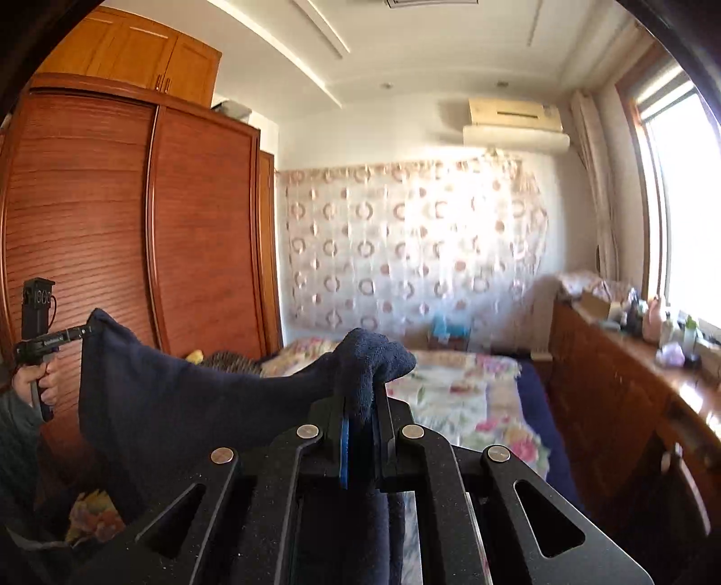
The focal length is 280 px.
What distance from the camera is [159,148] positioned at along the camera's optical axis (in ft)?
2.708

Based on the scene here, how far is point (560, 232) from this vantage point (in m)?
1.794

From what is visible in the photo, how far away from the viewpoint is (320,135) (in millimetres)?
2251

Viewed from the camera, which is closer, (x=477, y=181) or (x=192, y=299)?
(x=192, y=299)

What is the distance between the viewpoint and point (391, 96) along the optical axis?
2031mm

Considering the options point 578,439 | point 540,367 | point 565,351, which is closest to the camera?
point 578,439

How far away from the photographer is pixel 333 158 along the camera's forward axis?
88.37 inches

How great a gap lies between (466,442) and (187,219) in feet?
4.986

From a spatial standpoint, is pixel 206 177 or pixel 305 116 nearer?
pixel 206 177

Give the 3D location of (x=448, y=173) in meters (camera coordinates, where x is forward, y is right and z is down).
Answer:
(1.994, 0.747, -1.103)

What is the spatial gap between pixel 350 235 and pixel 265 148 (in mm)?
1256

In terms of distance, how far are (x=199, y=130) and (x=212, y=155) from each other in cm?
16.4

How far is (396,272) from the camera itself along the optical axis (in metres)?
2.274

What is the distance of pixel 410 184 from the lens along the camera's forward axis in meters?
2.102

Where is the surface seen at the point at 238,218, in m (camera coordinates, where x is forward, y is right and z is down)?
(1.452, -0.673, -0.527)

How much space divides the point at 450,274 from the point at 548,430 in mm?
1439

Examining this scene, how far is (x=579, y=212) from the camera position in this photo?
5.566 feet

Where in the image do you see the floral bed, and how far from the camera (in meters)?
(455, 387), 1.371 meters
